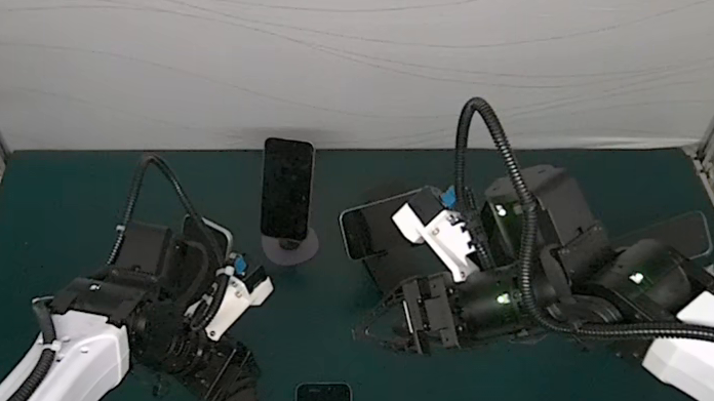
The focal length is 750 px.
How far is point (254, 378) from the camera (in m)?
0.827
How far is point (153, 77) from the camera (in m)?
1.164
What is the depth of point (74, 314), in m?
0.603
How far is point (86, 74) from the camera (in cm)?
115.6
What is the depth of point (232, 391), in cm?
79.4
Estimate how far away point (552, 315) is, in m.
0.560
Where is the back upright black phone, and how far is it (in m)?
(286, 182), 1.055 m
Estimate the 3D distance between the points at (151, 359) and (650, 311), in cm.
44.1
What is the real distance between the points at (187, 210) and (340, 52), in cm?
44.9
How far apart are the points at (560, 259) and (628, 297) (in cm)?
6.3
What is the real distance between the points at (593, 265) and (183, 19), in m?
0.718
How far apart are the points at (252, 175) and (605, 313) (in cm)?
61.9
